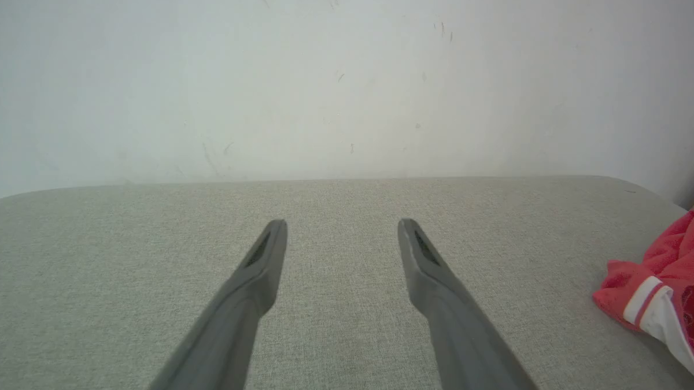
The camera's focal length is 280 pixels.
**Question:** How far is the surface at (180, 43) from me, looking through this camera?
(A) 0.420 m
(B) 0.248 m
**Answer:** A

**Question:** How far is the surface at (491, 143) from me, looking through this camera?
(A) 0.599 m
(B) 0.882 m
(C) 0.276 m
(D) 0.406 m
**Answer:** A

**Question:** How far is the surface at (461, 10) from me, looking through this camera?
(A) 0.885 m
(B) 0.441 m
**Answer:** B

